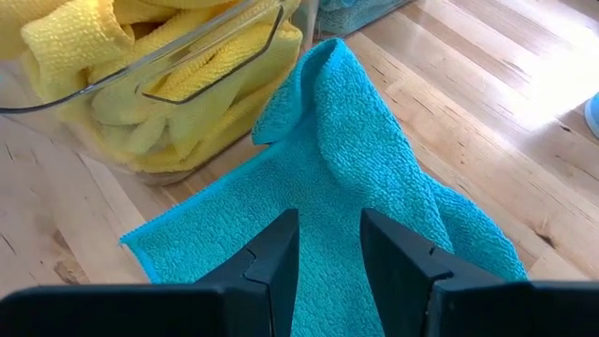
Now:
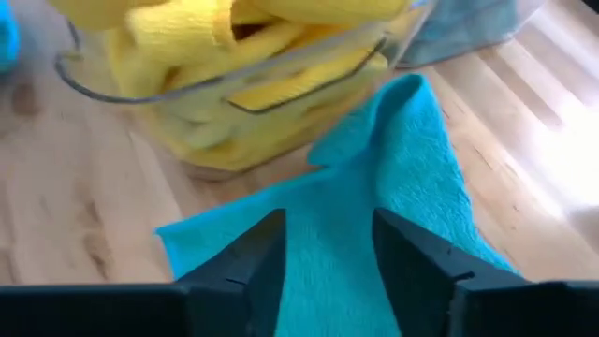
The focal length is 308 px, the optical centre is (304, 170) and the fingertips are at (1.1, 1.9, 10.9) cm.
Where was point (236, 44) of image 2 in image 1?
[132, 37]
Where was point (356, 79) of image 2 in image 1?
[272, 53]
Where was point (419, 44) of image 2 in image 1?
[342, 12]
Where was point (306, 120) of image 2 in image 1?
[241, 104]
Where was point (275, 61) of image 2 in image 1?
[174, 45]
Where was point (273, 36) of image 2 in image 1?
[174, 26]
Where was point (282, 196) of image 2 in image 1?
[238, 180]
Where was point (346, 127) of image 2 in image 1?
[278, 100]
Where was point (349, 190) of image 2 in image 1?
[298, 160]
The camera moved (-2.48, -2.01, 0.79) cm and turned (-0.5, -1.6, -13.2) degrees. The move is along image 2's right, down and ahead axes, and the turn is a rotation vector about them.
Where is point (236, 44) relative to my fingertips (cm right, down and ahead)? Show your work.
Match in image 1: (132, 37)
Lens distortion: small
With the camera's turn undone = (132, 37) rotated by (0.5, 1.6, 13.2) degrees = (177, 1)
Parallax in x = 177 − 236 = -59 px
Pixels from centre = 177 − 304 = -127 px
Depth = (focal length × move right − pixels from centre × move ahead) ÷ parallax = (308 × (-2.48) − (-127) × 0.79) ÷ (-59) = (-763.84 − (-100.33)) ÷ (-59) = -663.51 ÷ (-59) = 11.2 cm
Right of the camera = (x − centre x) × depth ÷ focal length = (236 − 304) × 11.2 ÷ 308 = -2.5 cm
Down from the camera = (y − centre y) × depth ÷ focal length = (44 − 170) × 11.2 ÷ 308 = -4.6 cm
From the fingertips = (right, down, depth) − fingertips = (-2.5, -4.6, 11.2) − (1.1, 1.9, 10.9) = (-3.6, -6.5, 0.3) cm
Between the fingers? no
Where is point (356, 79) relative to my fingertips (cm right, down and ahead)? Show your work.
Match in image 1: (272, 53)
Lens distortion: small
With the camera's turn undone = (272, 53) rotated by (0.5, 1.6, 13.2) degrees = (308, 47)
Parallax in x = 308 − 356 = -48 px
Pixels from centre = 308 − 304 = 4 px
Depth = (focal length × move right − pixels from centre × move ahead) ÷ parallax = (308 × (-2.48) − 4 × 0.79) ÷ (-48) = (-763.84 − 3.16) ÷ (-48) = -767 ÷ (-48) = 16.0 cm
Right of the camera = (x − centre x) × depth ÷ focal length = (356 − 304) × 16.0 ÷ 308 = 2.7 cm
Down from the camera = (y − centre y) × depth ÷ focal length = (79 − 170) × 16.0 ÷ 308 = -4.7 cm
From the fingertips = (right, down, depth) − fingertips = (2.7, -4.7, 16.0) − (1.1, 1.9, 10.9) = (1.6, -6.6, 5.1) cm
Between the fingers? no
